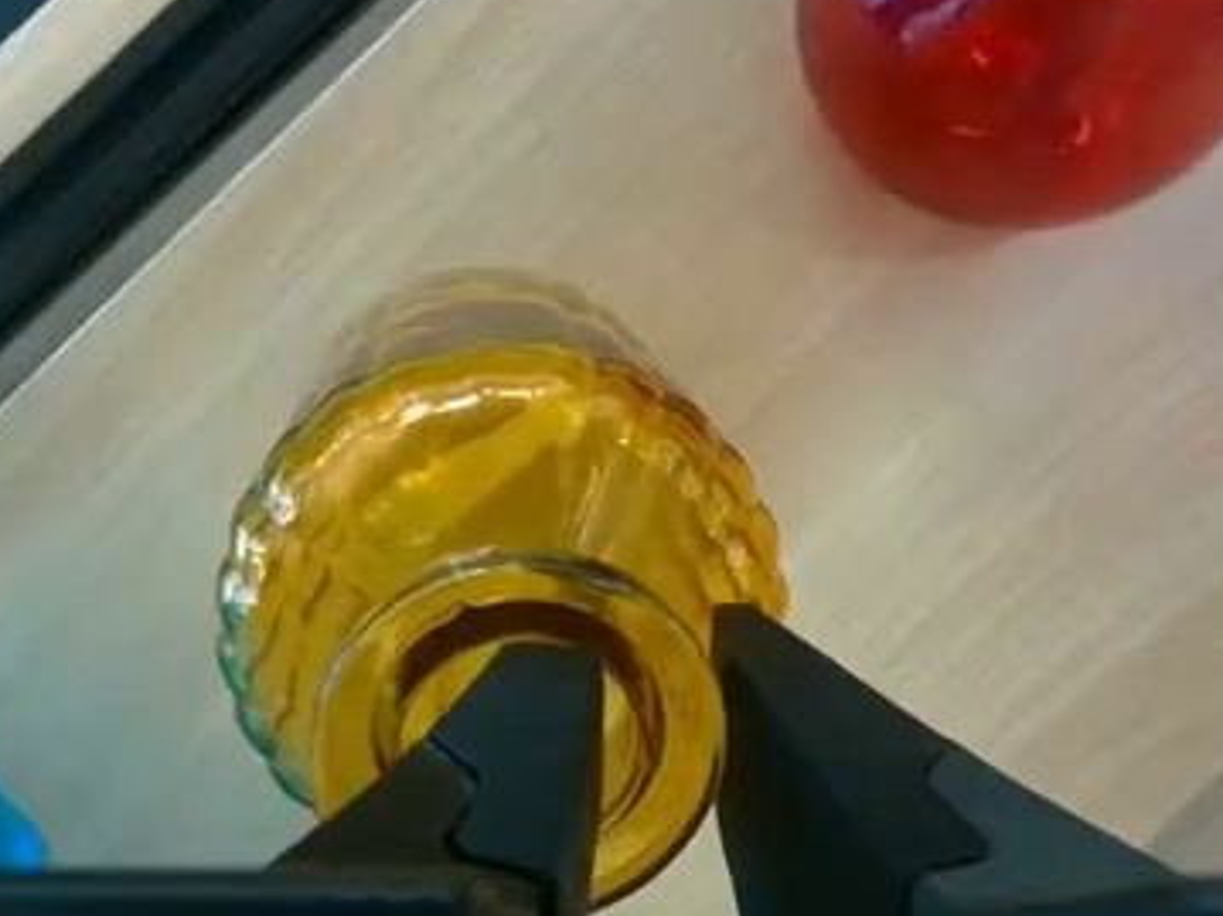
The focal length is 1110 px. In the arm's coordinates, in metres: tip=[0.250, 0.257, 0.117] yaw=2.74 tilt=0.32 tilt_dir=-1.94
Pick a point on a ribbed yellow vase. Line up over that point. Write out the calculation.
Ribbed yellow vase: at (488, 505)
Spot straight below the gripper: (667, 653)
Gap right in the image ≈ -0.017 m
Gap up in the image ≈ 0.014 m
Image right, in the arm's axes = (cos(yaw), sin(yaw)) = (cos(2.74), sin(2.74)) = (-0.920, 0.391)
Image up, in the arm's axes = (-sin(yaw), cos(yaw)) = (-0.391, -0.920)
Move = gap right * image right + gap up * image up = -0.017 * (-0.920, 0.391) + 0.014 * (-0.391, -0.920) = (0.010, -0.020) m
Target = tip + move = (0.250, 0.257) + (0.010, -0.020) = (0.260, 0.237) m
Distance to move = sqrt(0.010^2 + (-0.020)^2) = 0.022 m
Lined up to begin with (within 0.02 m)? 0.022 >= 0.02, so no
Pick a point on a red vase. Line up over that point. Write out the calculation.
Red vase: at (1054, 28)
Spot straight below the gripper: (667, 653)
Gap right in the image ≈ 0.050 m
Gap up in the image ≈ 0.071 m
Image right, in the arm's axes = (cos(yaw), sin(yaw)) = (cos(2.74), sin(2.74)) = (-0.920, 0.391)
Image up, in the arm's axes = (-sin(yaw), cos(yaw)) = (-0.391, -0.920)
Move = gap right * image right + gap up * image up = 0.050 * (-0.920, 0.391) + 0.071 * (-0.391, -0.920) = (-0.074, -0.046) m
Target = tip + move = (0.250, 0.257) + (-0.074, -0.046) = (0.176, 0.211) m
Distance to move = sqrt((-0.074)^2 + (-0.046)^2) = 0.087 m
Lined up to begin with (within 0.02 m)? 0.087 >= 0.02, so no
